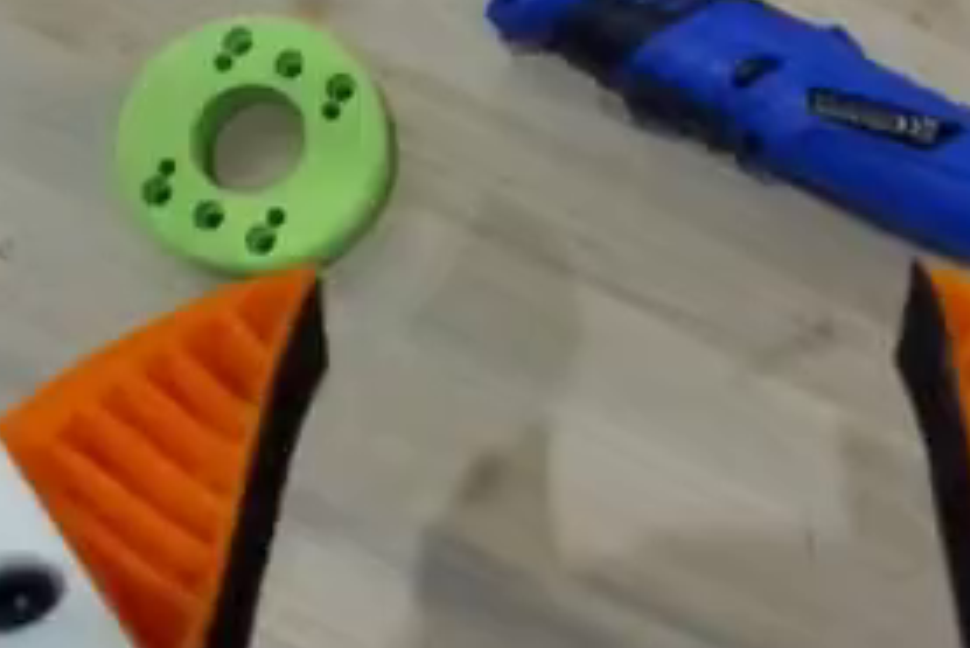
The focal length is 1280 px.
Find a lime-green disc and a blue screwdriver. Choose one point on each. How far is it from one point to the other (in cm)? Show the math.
Lime-green disc: pixel (260, 57), depth ≈ 41.7 cm
Blue screwdriver: pixel (758, 78), depth ≈ 39.7 cm
Offset across the image ≈ 15.9 cm
Depth offset = 41.7 - 39.7 = 2.0 cm
Straight-line distance = √(offset across the image² + depth offset²) = √(15.9² + 2.0²) = 16.0 cm
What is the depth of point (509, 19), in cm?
41.0
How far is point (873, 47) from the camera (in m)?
0.440
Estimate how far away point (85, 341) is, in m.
0.417
